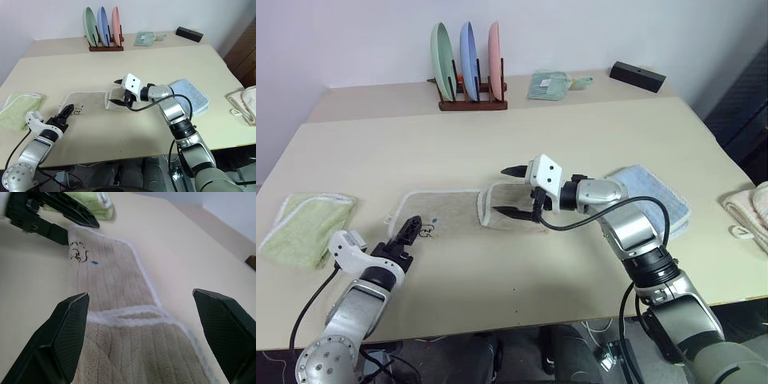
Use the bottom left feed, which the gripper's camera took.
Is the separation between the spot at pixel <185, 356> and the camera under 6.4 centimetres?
No

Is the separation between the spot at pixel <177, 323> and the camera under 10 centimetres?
No

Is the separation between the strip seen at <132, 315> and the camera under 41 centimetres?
Yes

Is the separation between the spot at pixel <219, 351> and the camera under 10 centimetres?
Yes

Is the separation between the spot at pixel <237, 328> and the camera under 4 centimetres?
No

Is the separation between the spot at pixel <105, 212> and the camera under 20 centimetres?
No

